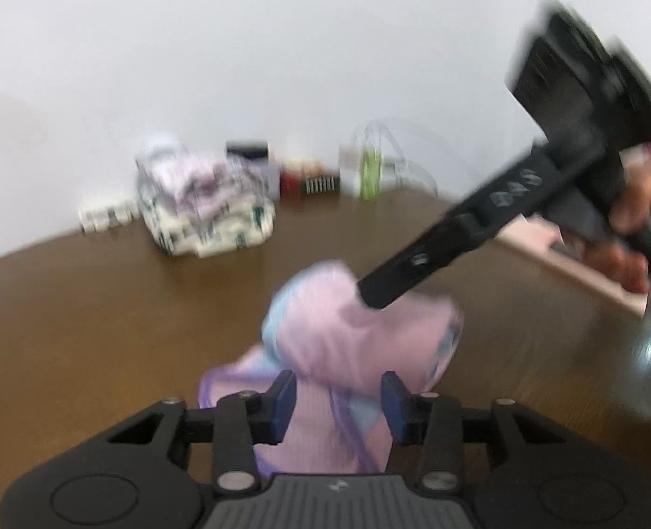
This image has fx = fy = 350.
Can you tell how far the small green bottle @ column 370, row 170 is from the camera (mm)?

652 mm

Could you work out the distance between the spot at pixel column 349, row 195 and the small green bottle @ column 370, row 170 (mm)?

64 mm

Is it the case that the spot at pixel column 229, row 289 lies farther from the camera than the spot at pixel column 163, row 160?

No

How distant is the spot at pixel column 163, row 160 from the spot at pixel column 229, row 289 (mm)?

245 mm

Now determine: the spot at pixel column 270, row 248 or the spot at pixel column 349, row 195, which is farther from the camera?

The spot at pixel column 349, row 195

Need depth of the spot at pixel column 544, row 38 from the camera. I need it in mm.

114 mm

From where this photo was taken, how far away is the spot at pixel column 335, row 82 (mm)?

679 mm

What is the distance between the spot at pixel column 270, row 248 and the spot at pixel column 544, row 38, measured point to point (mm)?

359 mm

